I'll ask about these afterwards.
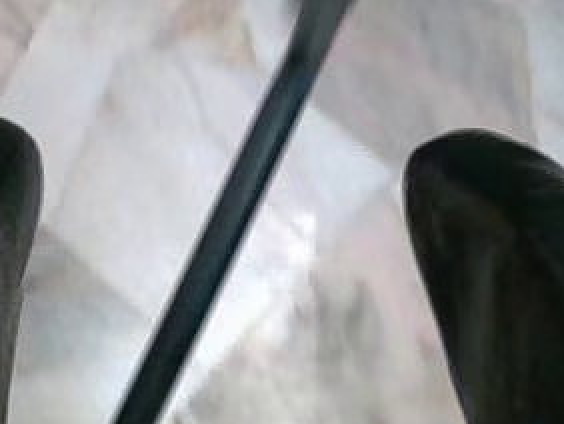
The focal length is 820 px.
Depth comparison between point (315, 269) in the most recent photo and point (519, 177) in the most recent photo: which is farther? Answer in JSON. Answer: {"result": "point (315, 269) in the most recent photo"}
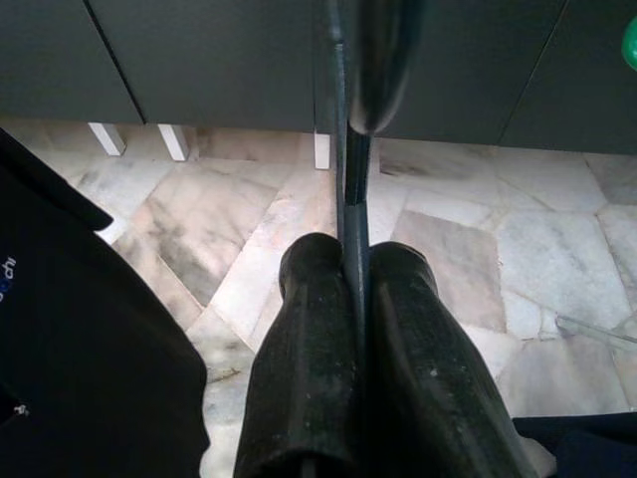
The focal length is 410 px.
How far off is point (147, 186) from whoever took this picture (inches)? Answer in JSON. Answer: {"result_in": 41.1}
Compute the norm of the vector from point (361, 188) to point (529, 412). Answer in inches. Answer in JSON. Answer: {"result_in": 32.8}
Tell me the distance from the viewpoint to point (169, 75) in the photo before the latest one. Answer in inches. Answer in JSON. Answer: {"result_in": 35.8}
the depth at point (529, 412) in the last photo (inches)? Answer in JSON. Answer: {"result_in": 29.5}
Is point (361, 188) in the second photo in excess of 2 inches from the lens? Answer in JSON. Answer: {"result": true}
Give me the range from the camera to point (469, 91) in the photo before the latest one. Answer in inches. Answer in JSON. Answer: {"result_in": 37.5}
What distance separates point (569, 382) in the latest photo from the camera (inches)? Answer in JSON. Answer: {"result_in": 30.5}
